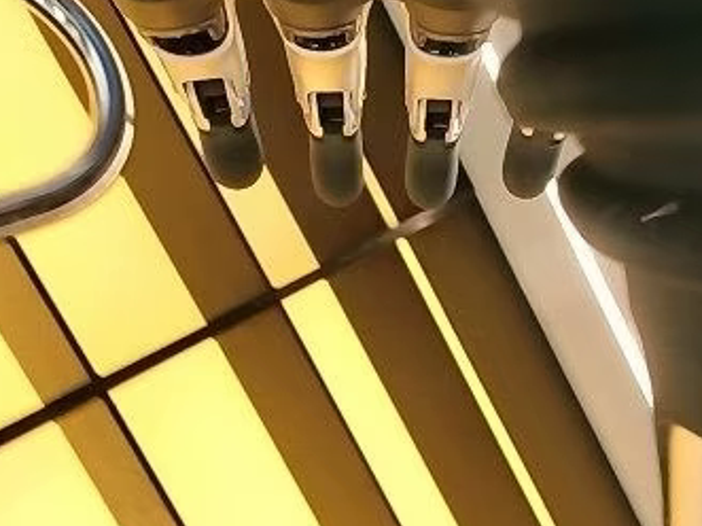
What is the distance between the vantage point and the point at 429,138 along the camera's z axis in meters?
0.183

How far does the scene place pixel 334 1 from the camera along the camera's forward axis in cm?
9.7

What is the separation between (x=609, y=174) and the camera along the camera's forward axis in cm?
6.5

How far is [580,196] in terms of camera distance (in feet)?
0.234

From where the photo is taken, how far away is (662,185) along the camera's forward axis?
6.0 cm

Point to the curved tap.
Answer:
(109, 100)

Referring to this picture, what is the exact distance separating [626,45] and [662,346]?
0.115ft

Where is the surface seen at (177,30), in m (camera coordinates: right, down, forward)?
(-0.029, -0.039, 0.120)

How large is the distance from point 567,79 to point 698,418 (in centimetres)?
4.1

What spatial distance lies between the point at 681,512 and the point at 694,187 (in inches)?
2.13

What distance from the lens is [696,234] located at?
0.060 meters

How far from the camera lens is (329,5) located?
105 millimetres

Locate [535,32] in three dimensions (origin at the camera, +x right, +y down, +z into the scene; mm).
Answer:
(17, -21, 62)

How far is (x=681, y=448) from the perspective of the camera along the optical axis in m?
0.080
